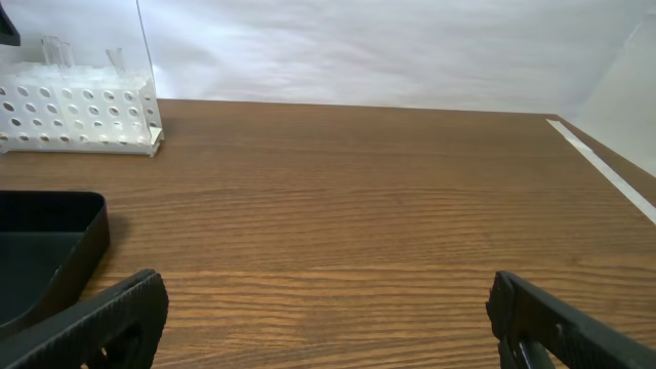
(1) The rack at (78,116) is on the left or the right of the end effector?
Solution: left
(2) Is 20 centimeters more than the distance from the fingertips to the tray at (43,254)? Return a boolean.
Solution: False
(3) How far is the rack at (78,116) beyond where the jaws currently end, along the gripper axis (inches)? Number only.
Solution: 11.4
